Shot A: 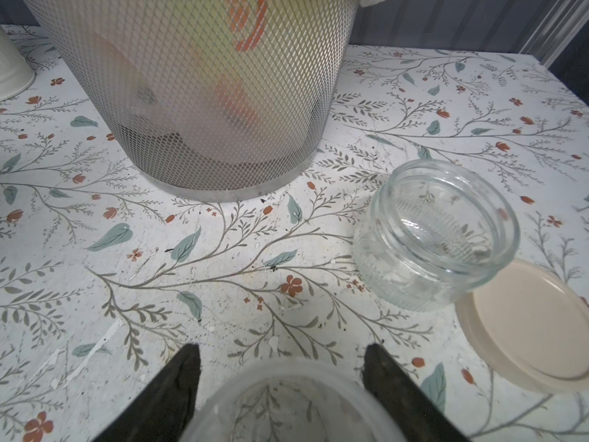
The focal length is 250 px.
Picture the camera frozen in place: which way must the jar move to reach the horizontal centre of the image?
Left

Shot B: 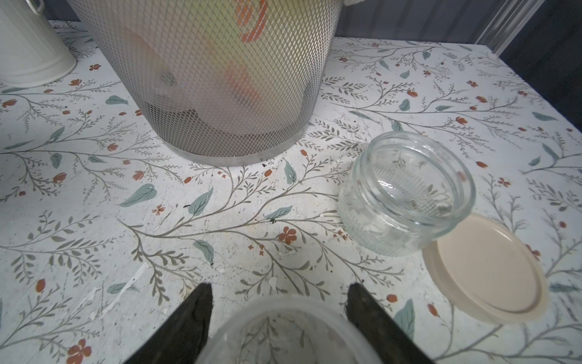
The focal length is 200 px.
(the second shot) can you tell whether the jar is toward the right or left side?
Right

